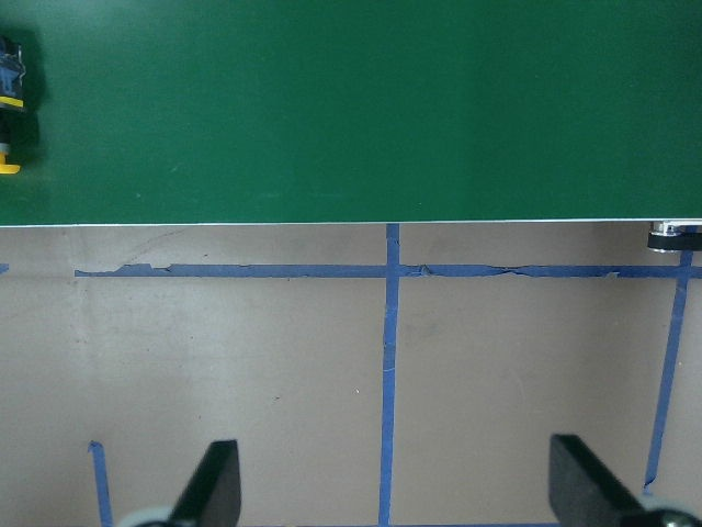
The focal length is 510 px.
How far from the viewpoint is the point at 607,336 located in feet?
1.381

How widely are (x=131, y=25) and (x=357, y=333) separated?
266 millimetres

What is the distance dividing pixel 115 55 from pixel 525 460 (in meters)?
0.440

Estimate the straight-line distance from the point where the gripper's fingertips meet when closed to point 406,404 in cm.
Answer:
27.8

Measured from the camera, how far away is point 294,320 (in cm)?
41.1

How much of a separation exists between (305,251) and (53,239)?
19.6 centimetres

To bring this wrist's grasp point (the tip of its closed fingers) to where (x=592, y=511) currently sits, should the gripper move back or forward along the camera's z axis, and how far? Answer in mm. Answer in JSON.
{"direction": "back", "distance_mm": 42}

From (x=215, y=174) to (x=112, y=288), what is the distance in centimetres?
15.6

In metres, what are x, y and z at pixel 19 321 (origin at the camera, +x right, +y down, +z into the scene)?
(-0.272, 0.049, 0.406)

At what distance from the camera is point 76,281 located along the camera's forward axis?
401 mm

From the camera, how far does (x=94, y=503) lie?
44.2cm

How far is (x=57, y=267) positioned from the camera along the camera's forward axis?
39.8cm

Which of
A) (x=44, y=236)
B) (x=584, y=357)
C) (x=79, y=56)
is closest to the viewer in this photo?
(x=79, y=56)

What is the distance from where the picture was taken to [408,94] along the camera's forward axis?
0.309 m

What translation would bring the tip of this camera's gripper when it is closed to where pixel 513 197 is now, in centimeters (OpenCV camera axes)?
(8.8, -10.0, 16.2)

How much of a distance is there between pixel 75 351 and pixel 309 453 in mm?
212

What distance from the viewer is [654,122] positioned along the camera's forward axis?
1.035 feet

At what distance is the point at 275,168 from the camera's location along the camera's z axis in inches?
12.45

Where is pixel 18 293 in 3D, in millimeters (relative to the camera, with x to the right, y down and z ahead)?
(-270, 27, 402)

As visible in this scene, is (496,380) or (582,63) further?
(496,380)

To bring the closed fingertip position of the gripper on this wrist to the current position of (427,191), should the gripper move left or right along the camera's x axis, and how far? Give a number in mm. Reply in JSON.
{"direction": "right", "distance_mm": 33}

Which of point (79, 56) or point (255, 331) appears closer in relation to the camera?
point (79, 56)

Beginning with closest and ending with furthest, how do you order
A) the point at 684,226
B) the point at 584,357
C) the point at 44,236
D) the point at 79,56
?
the point at 79,56, the point at 684,226, the point at 44,236, the point at 584,357

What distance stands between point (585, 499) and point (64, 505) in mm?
474

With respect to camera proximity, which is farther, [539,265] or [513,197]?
[539,265]

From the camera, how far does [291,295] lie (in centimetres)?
40.7

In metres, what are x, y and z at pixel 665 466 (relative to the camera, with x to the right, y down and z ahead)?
(0.274, 0.183, 0.448)
